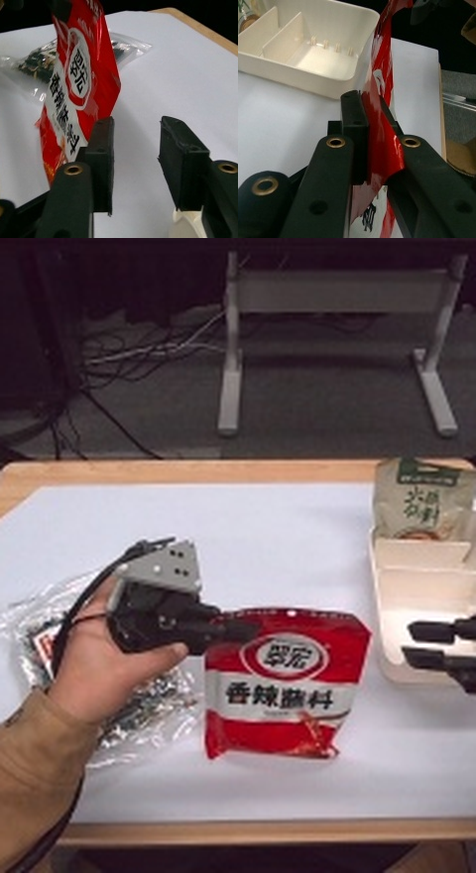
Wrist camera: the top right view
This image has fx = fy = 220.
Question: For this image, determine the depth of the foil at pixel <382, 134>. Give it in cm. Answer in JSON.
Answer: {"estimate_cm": 8.2}

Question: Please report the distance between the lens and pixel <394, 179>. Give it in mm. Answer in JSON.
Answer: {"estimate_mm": 77}

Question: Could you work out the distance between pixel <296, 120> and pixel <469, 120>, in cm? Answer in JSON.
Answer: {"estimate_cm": 135.5}

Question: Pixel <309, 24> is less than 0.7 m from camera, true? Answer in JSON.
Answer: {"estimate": true}

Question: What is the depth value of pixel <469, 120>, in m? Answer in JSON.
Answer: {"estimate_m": 1.402}

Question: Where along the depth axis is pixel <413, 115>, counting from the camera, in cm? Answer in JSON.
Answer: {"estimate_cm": 34.9}

